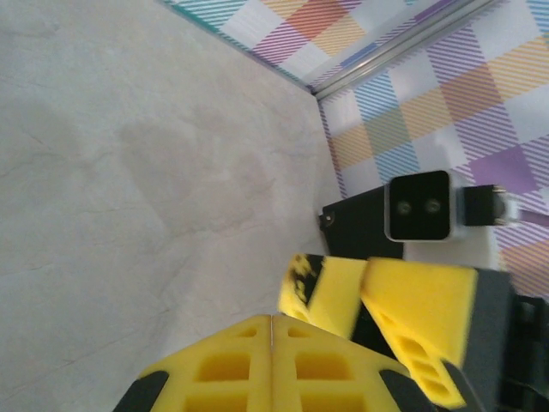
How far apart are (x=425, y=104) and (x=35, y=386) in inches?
30.78

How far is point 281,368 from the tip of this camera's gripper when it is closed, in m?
0.029

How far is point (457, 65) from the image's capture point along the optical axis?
686 mm

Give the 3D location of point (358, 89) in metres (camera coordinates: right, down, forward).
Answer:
(0.219, -0.287, 0.821)

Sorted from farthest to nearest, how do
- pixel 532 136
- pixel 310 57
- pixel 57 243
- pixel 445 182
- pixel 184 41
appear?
pixel 310 57
pixel 532 136
pixel 184 41
pixel 57 243
pixel 445 182

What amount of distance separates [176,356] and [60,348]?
259mm

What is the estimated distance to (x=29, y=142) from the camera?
0.963ft

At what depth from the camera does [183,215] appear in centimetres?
40.1

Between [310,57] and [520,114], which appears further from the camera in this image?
[310,57]

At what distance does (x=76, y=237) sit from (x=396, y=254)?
1.466 feet

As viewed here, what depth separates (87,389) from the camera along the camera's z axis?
270 millimetres

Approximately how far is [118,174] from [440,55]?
2.273ft

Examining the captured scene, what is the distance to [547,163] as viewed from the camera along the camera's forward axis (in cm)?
58.6

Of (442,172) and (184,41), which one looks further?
(184,41)

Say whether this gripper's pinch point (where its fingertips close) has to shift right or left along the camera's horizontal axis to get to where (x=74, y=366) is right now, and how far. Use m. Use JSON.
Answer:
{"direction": "left", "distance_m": 0.158}

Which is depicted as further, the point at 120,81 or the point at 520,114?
the point at 520,114

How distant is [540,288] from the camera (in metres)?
0.580

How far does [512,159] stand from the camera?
2.032 feet

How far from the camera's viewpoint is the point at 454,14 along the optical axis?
2.190 ft

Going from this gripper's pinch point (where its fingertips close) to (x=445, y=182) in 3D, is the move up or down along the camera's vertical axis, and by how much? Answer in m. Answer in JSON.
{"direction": "up", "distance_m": 0.049}

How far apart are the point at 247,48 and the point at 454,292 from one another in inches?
25.86

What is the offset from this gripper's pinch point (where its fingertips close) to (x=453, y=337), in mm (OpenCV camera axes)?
(58, 7, 14)

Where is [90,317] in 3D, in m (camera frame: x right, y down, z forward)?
(-0.155, 0.095, 0.288)

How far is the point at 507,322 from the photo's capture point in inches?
5.02

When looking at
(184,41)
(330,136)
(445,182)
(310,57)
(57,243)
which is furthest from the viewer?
(330,136)

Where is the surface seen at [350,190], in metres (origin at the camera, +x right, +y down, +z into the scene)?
(0.197, -0.042, 0.823)
